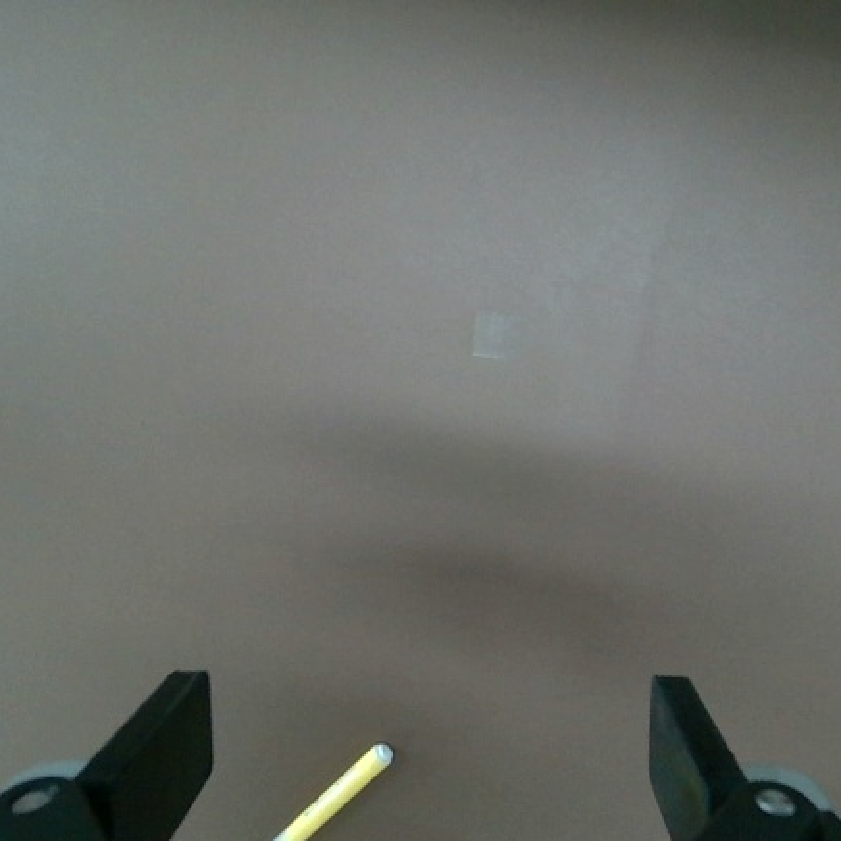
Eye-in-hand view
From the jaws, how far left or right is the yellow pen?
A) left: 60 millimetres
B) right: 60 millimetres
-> A)
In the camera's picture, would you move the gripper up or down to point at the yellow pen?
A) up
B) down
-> B)
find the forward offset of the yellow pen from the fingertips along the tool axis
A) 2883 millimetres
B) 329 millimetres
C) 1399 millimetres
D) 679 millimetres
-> B)
